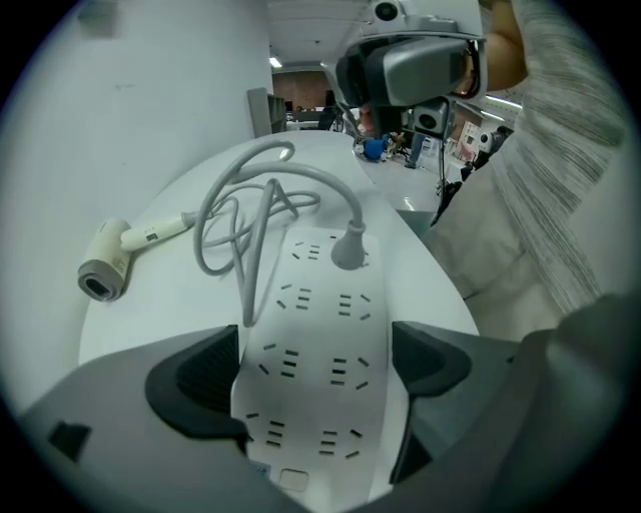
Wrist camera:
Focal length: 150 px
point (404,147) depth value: 257.7 cm
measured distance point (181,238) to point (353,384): 26.1 cm
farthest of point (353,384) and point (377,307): point (377,307)
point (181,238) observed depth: 17.4 cm
